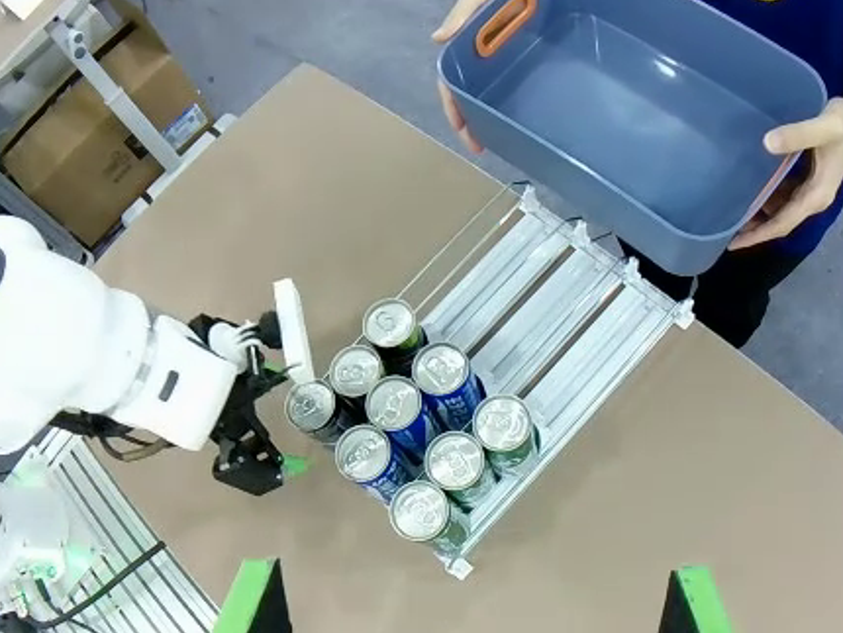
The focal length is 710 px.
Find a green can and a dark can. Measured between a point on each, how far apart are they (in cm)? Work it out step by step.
Green can: pixel (506, 430), depth ≈ 60.5 cm
Dark can: pixel (446, 375), depth ≈ 62.8 cm
Difference across the image ≈ 7.1 cm
Depth difference = 62.8 − 60.5 = 2.3 cm
Distance = √(difference across the image² + depth difference²) = √(7.1² + 2.3²) = 7.5 cm
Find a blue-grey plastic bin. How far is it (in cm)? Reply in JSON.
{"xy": [596, 77], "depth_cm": 60.8}
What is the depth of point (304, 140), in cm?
91.8
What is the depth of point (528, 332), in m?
0.774
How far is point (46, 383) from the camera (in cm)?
37.6
